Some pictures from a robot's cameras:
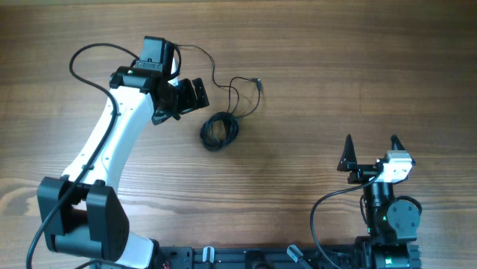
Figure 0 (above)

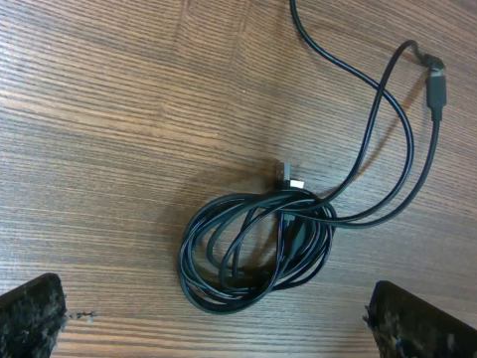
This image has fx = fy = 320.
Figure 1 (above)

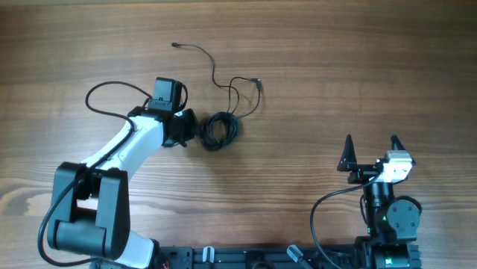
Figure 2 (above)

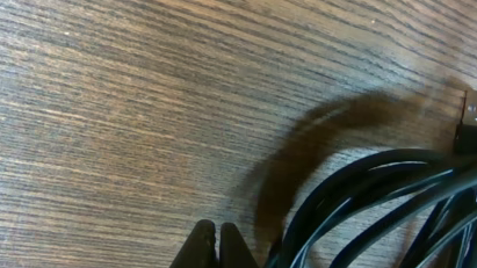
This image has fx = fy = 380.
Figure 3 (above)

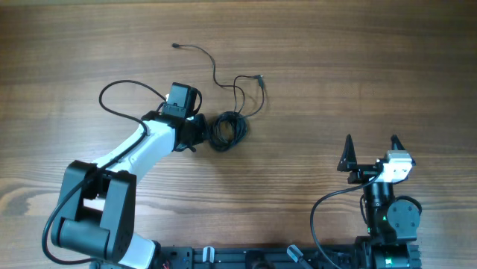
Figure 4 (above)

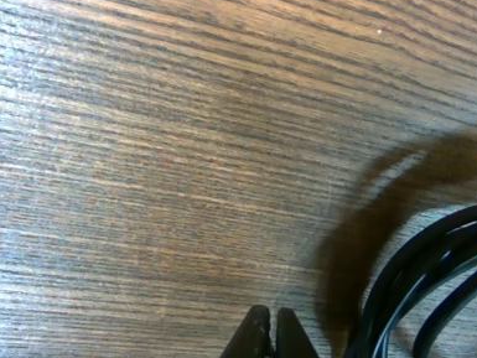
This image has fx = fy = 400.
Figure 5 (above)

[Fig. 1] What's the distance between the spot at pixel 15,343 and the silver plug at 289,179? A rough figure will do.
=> Looks like 19 centimeters.
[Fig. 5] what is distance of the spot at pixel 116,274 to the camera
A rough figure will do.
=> Looks like 10 centimeters.
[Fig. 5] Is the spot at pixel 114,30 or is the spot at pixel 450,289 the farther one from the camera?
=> The spot at pixel 450,289 is the farther one.
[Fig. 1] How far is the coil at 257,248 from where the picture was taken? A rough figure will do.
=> Depth: 24 centimeters.
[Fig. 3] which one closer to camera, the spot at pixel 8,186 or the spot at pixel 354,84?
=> That would be the spot at pixel 8,186.
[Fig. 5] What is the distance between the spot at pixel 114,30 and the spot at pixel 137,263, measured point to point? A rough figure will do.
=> It's about 5 centimeters.
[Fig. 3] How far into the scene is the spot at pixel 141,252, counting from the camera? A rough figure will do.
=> It's about 12 centimeters away.
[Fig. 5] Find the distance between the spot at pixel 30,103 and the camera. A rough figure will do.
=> It's 9 centimeters away.
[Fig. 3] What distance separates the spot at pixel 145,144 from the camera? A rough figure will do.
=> I'd say 11 centimeters.
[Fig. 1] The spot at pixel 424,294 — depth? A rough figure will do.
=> Roughly 32 centimeters from the viewpoint.
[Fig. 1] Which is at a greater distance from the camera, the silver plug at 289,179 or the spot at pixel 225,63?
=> The more distant is the silver plug at 289,179.
